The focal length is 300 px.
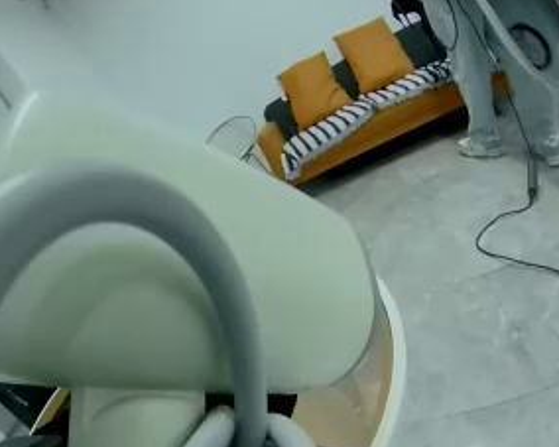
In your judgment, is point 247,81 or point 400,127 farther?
point 247,81

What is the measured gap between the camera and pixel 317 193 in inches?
81.75

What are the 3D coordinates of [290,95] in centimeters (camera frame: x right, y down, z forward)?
(11.5, -91.9, 224.5)

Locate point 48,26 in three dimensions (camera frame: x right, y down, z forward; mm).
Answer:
(-1705, -1822, 1859)

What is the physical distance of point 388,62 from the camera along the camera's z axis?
79.72 inches

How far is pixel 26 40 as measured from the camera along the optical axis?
1550mm

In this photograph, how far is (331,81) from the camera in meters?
2.132

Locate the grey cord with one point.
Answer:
[248, 398]

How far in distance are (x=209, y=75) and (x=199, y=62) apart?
0.139m

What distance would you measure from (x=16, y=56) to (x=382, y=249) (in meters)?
2.404

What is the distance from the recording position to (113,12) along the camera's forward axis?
213.0 cm

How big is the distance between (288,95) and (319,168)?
2.348 ft

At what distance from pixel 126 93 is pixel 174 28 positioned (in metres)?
0.687

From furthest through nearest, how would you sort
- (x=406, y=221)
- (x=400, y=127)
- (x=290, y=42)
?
(x=290, y=42), (x=400, y=127), (x=406, y=221)

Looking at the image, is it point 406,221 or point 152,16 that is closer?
point 406,221

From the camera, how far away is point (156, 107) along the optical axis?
244.5 cm

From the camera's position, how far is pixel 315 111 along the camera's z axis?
210.8 centimetres

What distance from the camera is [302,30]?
2.270 meters
